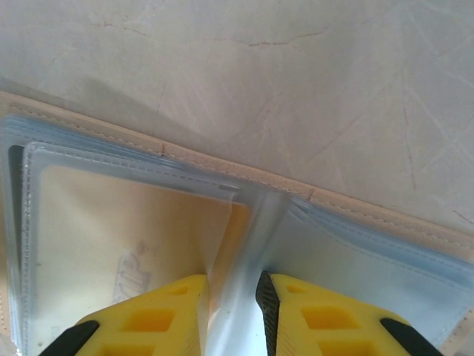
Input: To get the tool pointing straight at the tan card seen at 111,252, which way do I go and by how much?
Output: left 0.040 metres, up 0.012 metres
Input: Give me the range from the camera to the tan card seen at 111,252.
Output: about 0.091 metres
